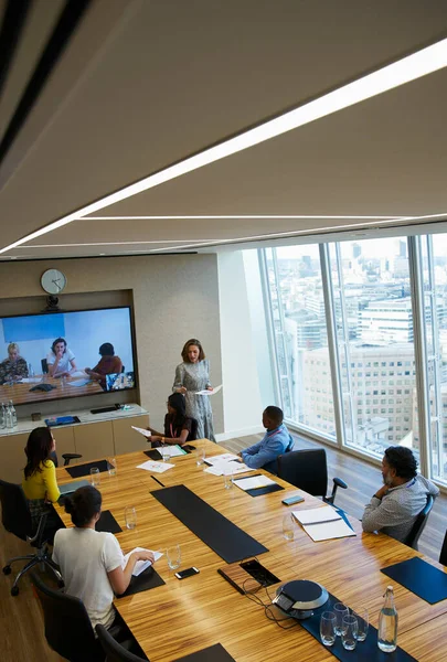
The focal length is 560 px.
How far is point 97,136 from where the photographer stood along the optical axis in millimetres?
872

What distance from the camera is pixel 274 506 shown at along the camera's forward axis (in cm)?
403

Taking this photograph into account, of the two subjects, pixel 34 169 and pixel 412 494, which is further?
pixel 412 494

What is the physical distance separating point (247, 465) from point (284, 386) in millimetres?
4649

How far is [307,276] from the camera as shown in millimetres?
8523

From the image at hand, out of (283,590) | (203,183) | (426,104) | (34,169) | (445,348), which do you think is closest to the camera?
(426,104)

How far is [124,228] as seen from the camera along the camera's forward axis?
116 inches

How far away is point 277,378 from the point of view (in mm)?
9578

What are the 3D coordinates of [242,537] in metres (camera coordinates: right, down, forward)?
(0.12, 1.32, 3.58)

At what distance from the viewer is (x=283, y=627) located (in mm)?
2678

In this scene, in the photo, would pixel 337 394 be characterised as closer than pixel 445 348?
No

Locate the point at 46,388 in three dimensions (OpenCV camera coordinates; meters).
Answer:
(-2.23, 0.73, 7.11)

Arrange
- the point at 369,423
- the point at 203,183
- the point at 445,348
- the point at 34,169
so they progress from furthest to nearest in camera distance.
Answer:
the point at 369,423, the point at 445,348, the point at 203,183, the point at 34,169

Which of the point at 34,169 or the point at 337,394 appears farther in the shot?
the point at 337,394

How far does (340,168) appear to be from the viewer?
1.47 m

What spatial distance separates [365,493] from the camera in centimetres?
652

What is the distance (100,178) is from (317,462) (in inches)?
160

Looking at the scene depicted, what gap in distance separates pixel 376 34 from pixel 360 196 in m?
1.77

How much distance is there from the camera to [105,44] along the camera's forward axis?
0.51 meters

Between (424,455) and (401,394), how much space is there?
811 mm

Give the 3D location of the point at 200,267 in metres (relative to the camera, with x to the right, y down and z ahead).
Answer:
(-0.33, -0.90, 7.97)

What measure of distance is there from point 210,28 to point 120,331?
714 centimetres

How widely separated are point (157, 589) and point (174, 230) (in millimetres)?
2003
